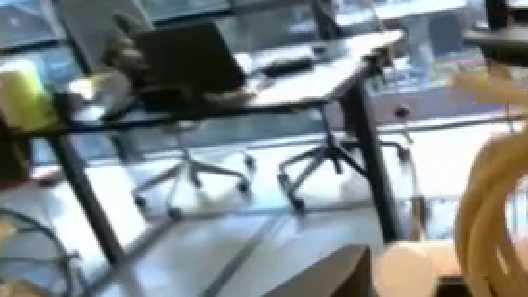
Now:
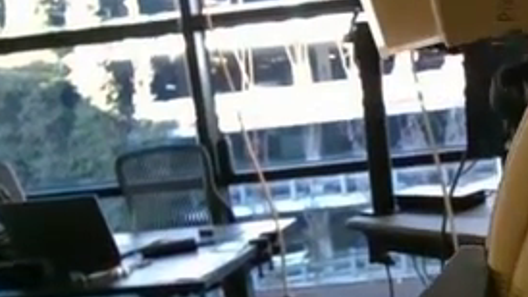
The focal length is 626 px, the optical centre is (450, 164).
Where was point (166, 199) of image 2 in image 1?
[274, 15]
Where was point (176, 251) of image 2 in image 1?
[294, 69]
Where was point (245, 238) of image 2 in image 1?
[357, 54]
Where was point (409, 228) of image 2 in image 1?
[526, 42]
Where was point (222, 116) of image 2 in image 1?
out of view
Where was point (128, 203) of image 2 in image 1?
[240, 22]
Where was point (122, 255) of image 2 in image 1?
[246, 75]
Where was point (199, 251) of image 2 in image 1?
[315, 68]
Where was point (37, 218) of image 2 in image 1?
[168, 46]
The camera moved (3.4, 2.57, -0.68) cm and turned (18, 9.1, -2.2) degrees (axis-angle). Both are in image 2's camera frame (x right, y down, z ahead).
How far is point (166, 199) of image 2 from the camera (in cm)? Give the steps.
Same point in image 1: (274, 15)
Lens distortion: small
With the camera's turn undone = (274, 15) rotated by (-18, -9.1, 2.2) degrees = (169, 203)
Shift in y = 203 - 199 = 4 px, too small to triangulate
Depth by eye ~ 311.7 cm
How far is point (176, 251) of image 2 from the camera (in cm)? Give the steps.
Same point in image 1: (294, 69)
Lens distortion: small
With the camera's turn undone = (294, 69) rotated by (-18, -9.1, 2.2) degrees = (182, 260)
Shift in y = 260 - 251 = 9 px, too small to triangulate
Depth by eye ~ 208.1 cm
